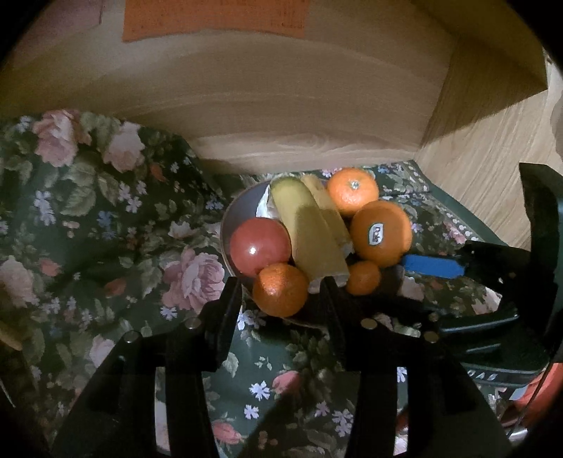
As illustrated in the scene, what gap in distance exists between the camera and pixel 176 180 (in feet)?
0.68

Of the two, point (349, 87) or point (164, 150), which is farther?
point (349, 87)

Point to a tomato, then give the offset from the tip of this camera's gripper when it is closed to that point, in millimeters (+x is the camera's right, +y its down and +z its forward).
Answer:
(259, 246), offset (-15, -22, 21)

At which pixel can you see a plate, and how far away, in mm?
[235, 211], 216 mm

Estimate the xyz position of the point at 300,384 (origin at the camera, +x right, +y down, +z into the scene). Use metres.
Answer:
(0.014, 0.116, 0.130)

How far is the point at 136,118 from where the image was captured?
7.16 inches

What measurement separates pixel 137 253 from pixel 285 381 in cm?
17.3

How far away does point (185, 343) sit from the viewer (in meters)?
0.06

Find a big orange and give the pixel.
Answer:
(382, 233)

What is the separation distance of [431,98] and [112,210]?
0.51 meters

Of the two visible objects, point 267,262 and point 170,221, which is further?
point 170,221

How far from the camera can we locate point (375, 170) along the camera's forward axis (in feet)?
1.17

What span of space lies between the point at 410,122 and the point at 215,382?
473 millimetres

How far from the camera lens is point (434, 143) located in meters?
0.34

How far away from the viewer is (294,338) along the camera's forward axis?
0.16 m

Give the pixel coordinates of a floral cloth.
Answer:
[88, 218]

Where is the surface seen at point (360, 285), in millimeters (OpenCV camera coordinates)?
(65, 48, 167)

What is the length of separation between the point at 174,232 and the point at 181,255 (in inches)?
1.62

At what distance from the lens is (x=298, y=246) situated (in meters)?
0.16

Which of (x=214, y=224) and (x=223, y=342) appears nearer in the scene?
(x=223, y=342)

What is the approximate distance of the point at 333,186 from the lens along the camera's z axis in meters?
0.23
